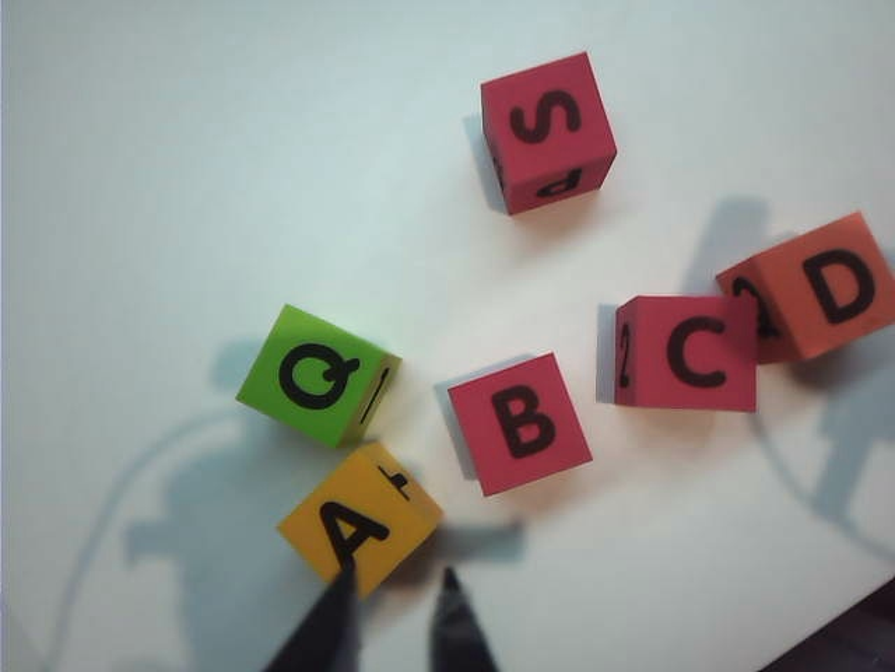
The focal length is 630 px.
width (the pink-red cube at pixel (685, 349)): 6.0 cm.
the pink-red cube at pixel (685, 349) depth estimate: 27.4 cm.
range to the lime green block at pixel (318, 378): 28.4 cm.
